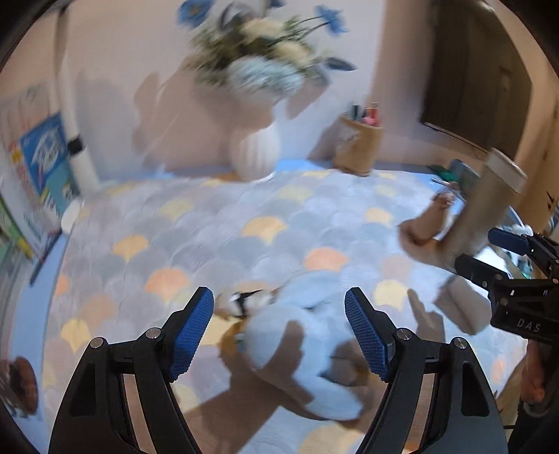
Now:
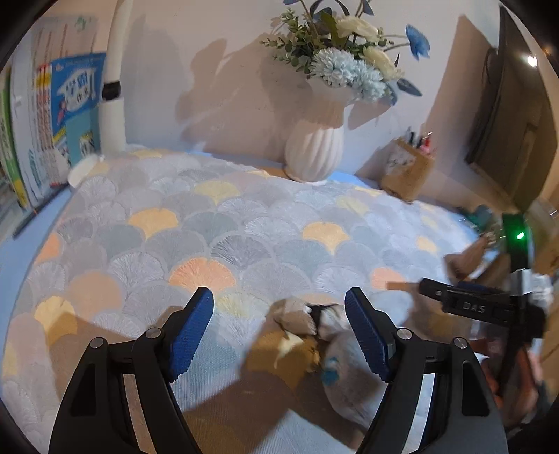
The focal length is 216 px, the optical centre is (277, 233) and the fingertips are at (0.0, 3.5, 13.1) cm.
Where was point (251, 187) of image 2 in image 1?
[202, 199]
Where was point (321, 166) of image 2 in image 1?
[260, 165]
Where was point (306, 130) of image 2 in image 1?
[240, 136]
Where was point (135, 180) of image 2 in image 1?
[111, 216]
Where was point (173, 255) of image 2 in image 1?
[146, 270]
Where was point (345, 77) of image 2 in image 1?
[257, 82]
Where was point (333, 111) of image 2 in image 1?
[259, 114]
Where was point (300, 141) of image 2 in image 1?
[237, 147]
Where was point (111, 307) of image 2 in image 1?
[110, 317]
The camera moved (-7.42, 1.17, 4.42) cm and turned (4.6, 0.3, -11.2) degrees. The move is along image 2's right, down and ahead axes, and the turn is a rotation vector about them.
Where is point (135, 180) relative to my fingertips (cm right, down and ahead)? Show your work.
Same point in image 1: (111, 216)
Lens distortion: too large to triangulate
Depth: about 22.6 cm
Right of the camera: about -18.2 cm
Down from the camera: about -6.8 cm
Offset = (right, down, depth) - fingertips = (-18.2, -6.8, 22.6) - (0.0, 3.5, 13.1) = (-18.2, -10.3, 9.5) cm
Would closing now pinch that exact spot? no
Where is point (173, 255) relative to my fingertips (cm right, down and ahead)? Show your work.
Same point in image 1: (146, 270)
Lens distortion: too large to triangulate
Depth: about 17.3 cm
Right of the camera: about -9.1 cm
Down from the camera: about 1.9 cm
Offset = (right, down, depth) - fingertips = (-9.1, 1.9, 17.3) - (0.0, 3.5, 13.1) = (-9.1, -1.6, 4.2) cm
Would closing now pinch that exact spot? no
